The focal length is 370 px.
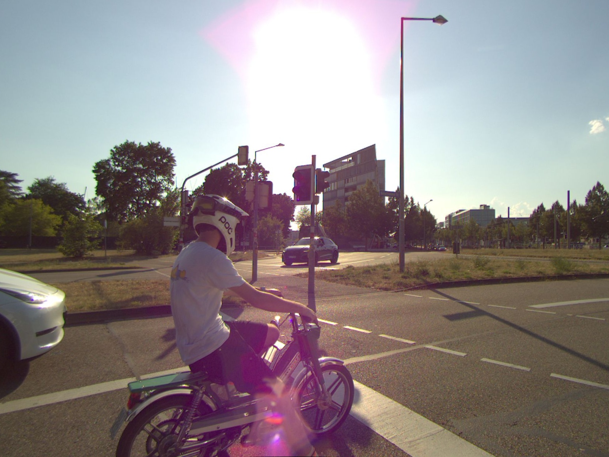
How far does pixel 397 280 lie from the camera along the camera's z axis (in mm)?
11109

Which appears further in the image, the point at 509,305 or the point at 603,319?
the point at 509,305

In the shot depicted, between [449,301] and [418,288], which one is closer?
[449,301]

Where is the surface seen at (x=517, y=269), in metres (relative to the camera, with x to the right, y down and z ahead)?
(7.80, 1.44, 13.99)

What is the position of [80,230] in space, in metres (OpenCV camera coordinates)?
(-15.39, 0.10, 25.22)

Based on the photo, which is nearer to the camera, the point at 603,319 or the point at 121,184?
the point at 603,319

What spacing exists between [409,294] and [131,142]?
70.6 metres

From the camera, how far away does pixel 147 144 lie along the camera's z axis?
7101cm

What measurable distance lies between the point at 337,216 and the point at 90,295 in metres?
59.0

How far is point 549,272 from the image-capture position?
13902 mm

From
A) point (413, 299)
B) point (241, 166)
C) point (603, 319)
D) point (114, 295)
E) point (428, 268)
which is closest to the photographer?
point (603, 319)

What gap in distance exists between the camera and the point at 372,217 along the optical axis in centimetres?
7258

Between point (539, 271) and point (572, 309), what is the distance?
703 centimetres

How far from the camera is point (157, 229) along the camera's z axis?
32.1 m

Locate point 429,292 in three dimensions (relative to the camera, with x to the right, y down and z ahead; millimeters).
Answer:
(3180, 1564, 9660)

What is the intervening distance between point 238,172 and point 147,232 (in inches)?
1534

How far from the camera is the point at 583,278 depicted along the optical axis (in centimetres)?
1308

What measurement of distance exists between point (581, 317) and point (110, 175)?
73.5 m

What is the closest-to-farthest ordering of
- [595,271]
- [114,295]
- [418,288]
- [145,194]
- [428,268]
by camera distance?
[114,295] < [418,288] < [428,268] < [595,271] < [145,194]

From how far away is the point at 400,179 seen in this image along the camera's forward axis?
14436mm

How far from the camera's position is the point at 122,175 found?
69758 millimetres

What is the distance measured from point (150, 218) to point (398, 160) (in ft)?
82.1

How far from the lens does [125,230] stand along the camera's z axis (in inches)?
1186
